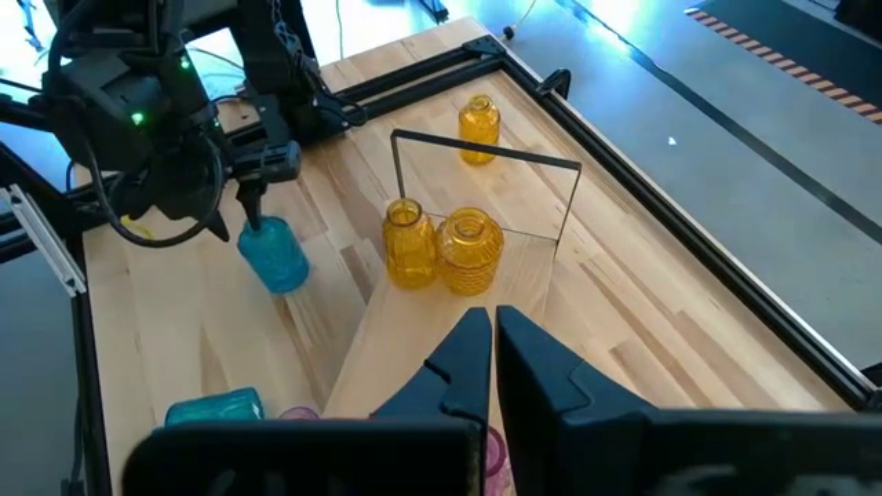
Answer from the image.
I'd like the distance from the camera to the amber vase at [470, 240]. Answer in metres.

Maybe 0.448 metres.

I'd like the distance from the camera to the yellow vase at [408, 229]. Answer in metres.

Maybe 0.452 metres.

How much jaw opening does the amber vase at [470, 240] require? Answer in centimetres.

I'd put it at 6.4 centimetres.

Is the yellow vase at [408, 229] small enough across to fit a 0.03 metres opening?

no

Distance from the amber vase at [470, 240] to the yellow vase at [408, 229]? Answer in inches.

Around 2.5 inches.

